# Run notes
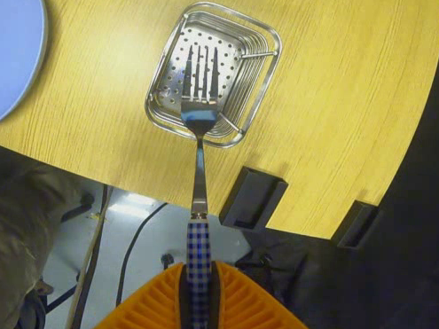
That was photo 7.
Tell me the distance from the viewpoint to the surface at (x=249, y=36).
It's about 26.0 cm away.

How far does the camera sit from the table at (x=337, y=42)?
Depth: 27.6 cm.

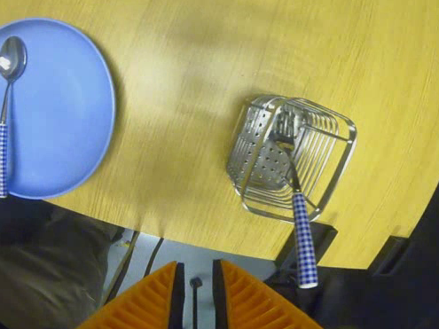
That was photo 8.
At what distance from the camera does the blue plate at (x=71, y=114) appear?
Looks like 26.5 cm.

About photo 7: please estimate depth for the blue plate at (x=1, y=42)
Estimated at 21.6 cm.

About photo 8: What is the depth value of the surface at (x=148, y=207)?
31.3 cm from the camera.

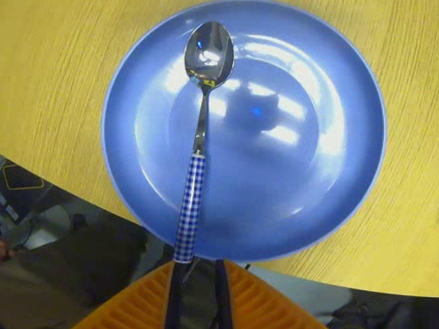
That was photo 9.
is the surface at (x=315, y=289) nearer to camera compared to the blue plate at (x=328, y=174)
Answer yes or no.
No

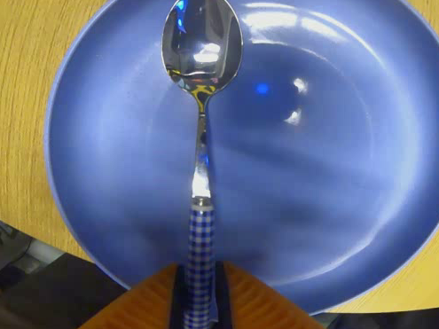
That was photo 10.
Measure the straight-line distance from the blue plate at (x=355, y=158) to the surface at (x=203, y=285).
roughly 10.3 cm

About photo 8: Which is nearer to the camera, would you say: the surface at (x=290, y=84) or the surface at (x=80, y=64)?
Closer: the surface at (x=80, y=64)

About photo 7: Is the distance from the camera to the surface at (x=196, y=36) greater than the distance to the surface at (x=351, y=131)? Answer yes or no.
No

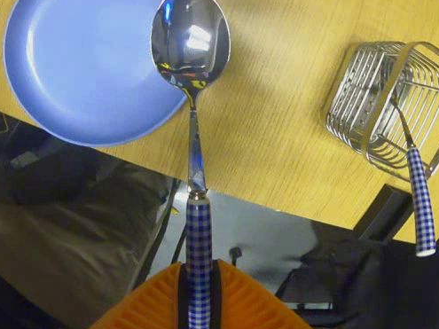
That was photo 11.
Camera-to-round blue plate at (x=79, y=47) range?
About 23.1 cm from the camera.

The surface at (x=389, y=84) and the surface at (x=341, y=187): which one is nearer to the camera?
Going with the surface at (x=389, y=84).

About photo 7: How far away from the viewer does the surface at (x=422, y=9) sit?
The camera is 27.0 cm from the surface at (x=422, y=9).

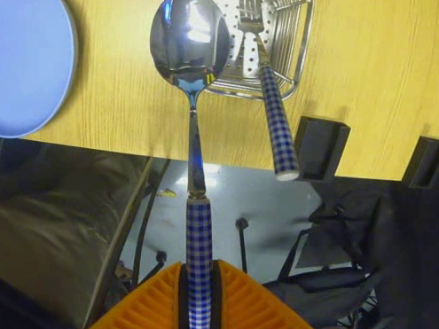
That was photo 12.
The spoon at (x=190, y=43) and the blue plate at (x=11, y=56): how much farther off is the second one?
Around 8.6 cm, I think.

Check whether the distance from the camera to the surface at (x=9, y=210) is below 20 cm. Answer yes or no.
No

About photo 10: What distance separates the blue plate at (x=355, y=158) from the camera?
13.7 cm, roughly.

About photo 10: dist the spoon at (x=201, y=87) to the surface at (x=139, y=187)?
The distance is about 6.6 cm.

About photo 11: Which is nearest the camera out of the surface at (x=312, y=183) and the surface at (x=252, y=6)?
The surface at (x=252, y=6) is closer to the camera.

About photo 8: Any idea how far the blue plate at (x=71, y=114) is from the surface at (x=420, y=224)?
It comes to 50.9 cm.

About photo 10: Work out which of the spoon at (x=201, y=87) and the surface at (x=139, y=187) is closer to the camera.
The spoon at (x=201, y=87) is in front.

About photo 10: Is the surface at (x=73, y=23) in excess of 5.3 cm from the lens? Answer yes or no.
Yes

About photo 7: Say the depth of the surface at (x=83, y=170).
I'd estimate 29.1 cm.

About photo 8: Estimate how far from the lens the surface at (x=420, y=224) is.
Depth: 37.2 cm.

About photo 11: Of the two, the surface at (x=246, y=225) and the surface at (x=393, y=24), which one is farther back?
the surface at (x=246, y=225)

